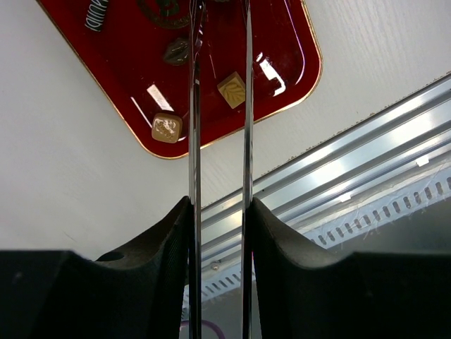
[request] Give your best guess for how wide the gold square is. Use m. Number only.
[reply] 0.020
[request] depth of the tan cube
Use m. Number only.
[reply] 0.247
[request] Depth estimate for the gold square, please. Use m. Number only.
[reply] 0.224
